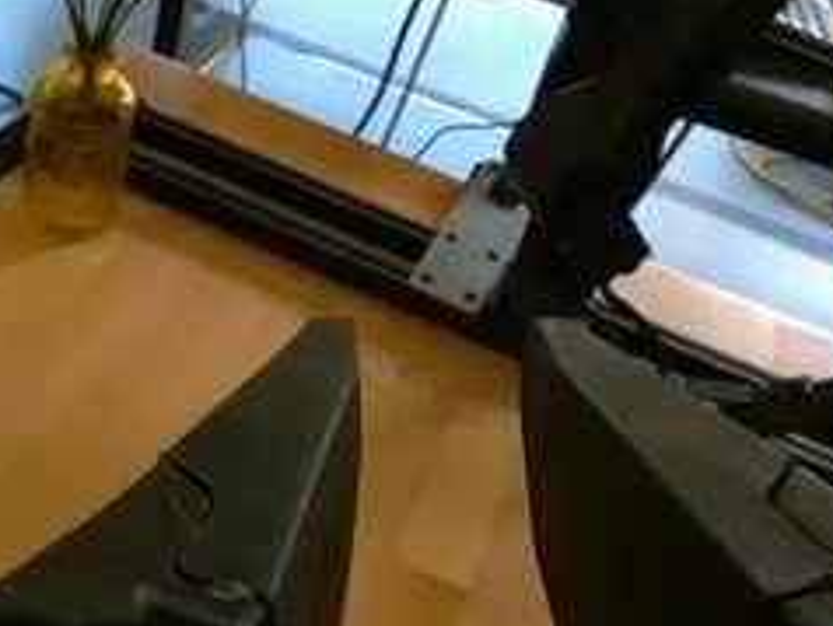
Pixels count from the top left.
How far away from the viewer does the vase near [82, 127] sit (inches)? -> I'd say 27.7 inches.
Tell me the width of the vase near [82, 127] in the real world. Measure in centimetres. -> Probably around 6.6 centimetres.
